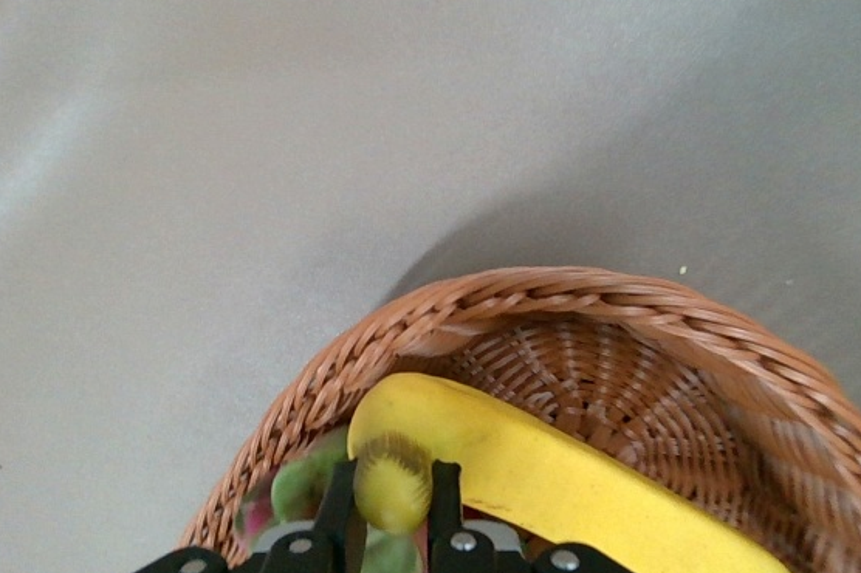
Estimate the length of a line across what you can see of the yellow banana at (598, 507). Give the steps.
Actual span ≈ 12.6 cm
Edge pixels: (349, 434), (778, 560)
Span in the image = √((778 − 349)² + (560 − 434)²) = 447 px
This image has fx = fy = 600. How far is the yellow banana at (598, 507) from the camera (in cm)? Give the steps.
Distance = focal length × actual span / span in the image = 600 × 12.6 / 447 = 16.9 cm
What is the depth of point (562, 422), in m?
0.264
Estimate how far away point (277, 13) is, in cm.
26.2
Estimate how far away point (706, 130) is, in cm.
24.1
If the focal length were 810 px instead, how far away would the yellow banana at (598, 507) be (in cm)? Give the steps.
Distance = focal length × actual span / span in the image = 810 × 12.6 / 447 = 22.8 cm
